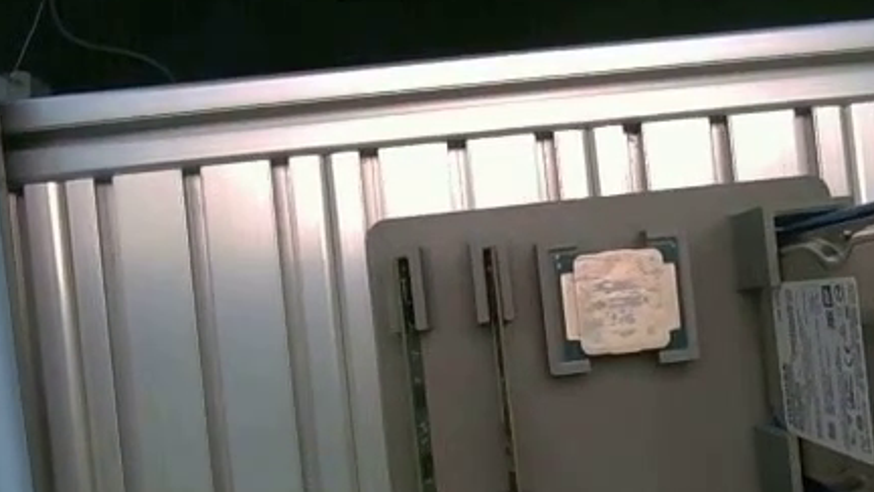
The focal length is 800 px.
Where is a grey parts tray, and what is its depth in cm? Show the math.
Pixel: (638, 444)
Endpoints: (390, 448), (768, 408)
Span in the image = √((768 − 390)² + (448 − 408)²) = 380 px
True span ≈ 16.8 cm
Depth = focal length × true span / span in the image = 800 × 16.8 / 380 = 35.4 cm
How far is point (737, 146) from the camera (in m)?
0.360
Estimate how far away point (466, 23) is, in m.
1.196
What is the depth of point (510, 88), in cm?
36.0
